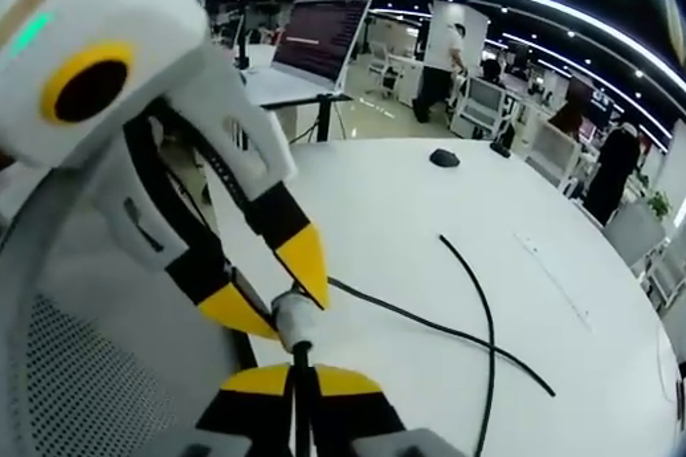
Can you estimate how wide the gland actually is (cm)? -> approximately 2.2 centimetres
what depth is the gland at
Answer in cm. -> approximately 12.4 centimetres
